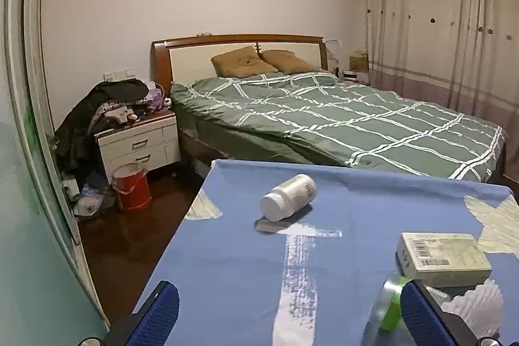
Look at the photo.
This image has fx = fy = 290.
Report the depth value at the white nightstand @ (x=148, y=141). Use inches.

about 70.3 in

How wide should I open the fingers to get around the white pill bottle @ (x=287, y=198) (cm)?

about 4.6 cm

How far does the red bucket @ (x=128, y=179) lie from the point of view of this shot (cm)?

about 161.5 cm

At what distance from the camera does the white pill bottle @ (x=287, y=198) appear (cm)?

about 40.5 cm

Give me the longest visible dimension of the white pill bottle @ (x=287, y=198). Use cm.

about 9.2 cm

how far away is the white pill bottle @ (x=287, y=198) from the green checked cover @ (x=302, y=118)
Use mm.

about 1185 mm

